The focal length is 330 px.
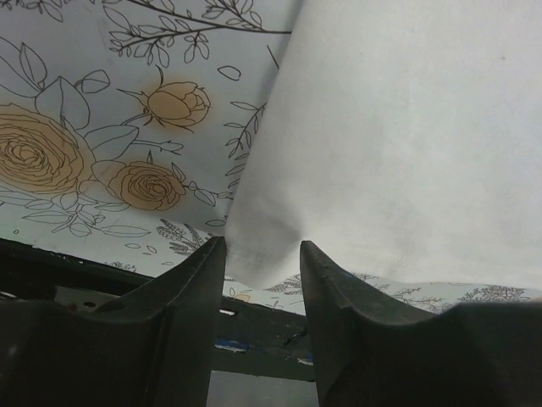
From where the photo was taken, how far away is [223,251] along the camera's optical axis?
14.4cm

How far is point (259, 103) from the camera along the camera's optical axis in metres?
0.11

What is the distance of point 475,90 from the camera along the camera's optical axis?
0.363 ft

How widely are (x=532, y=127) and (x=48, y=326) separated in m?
0.16

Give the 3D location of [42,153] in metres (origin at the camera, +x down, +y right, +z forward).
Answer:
(-0.019, -0.077, 0.114)

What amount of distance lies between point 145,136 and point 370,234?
4.48 inches

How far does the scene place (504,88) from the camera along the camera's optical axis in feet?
0.36

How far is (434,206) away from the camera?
15.4 centimetres

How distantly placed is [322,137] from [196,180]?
0.05 m

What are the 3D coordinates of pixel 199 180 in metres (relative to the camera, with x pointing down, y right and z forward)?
(-0.010, -0.025, 0.130)

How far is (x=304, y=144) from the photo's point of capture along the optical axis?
0.399ft

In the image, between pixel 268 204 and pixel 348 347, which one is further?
pixel 268 204

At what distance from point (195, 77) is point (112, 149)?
0.04 m

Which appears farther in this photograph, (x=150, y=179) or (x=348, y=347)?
(x=150, y=179)

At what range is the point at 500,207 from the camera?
159mm

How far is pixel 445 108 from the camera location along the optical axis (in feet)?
0.38

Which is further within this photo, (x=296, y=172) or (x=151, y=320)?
(x=296, y=172)
